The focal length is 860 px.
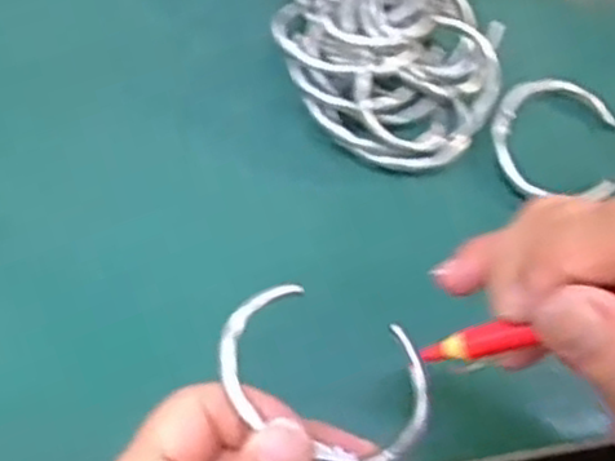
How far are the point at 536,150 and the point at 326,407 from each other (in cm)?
15.0

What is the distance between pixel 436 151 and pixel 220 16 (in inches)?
5.22

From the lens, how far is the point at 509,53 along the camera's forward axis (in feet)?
1.42

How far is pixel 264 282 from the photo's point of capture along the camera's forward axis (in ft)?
1.28

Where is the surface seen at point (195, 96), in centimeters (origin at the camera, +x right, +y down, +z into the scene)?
(-5.4, -6.5, 41.2)

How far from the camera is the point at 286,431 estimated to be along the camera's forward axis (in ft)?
0.82

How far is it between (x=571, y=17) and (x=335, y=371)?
213 mm

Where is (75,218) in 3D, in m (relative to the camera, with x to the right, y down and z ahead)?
(-0.109, -0.006, 0.396)

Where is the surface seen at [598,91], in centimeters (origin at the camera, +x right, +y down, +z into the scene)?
(13.8, -6.7, 41.9)

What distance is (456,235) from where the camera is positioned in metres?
0.38

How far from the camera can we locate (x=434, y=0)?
1.351 ft

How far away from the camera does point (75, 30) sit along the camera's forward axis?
0.43 metres

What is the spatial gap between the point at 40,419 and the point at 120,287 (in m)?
0.07

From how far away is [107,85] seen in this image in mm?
416

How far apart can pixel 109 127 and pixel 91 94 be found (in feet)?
0.07

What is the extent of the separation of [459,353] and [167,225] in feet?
0.61

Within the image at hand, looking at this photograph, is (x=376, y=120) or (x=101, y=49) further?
(x=101, y=49)

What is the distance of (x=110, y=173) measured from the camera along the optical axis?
40.1 cm

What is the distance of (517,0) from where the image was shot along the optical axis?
44.6 centimetres
